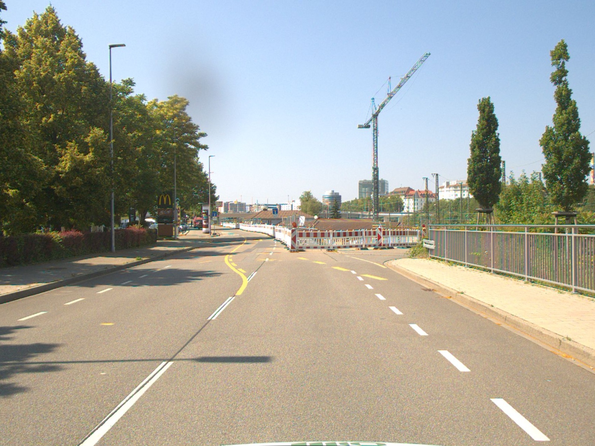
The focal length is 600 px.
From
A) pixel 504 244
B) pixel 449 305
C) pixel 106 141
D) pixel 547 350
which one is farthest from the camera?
pixel 106 141

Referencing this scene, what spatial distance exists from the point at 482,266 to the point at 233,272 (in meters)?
7.60

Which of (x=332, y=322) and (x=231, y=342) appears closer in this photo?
(x=231, y=342)

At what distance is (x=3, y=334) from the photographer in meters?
8.74

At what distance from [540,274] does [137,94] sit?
1618 inches

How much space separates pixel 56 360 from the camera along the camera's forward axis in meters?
6.98

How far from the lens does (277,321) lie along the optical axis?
375 inches

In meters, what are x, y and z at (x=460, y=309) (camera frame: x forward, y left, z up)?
(10.90, -2.97, -1.50)

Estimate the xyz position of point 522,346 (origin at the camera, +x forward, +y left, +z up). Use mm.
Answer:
(7537, -2839, -1487)

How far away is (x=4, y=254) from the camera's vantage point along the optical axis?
756 inches

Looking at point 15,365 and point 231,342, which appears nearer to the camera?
point 15,365

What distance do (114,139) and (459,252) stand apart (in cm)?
1969

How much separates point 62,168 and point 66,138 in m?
5.62

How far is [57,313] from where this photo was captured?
10.9 m

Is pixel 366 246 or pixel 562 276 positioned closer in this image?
pixel 562 276

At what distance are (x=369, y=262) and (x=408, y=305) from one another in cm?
1108

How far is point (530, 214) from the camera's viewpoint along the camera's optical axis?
116 ft

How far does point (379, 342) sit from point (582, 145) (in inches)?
459

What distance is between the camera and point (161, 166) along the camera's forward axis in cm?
5704

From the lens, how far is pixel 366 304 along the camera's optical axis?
11656 millimetres

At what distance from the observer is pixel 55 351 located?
296 inches

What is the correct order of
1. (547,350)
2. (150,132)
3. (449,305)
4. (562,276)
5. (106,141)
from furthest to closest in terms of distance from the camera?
(150,132) > (106,141) > (562,276) > (449,305) > (547,350)

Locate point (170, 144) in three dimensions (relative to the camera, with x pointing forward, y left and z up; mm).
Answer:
(56424, 11876, 7012)
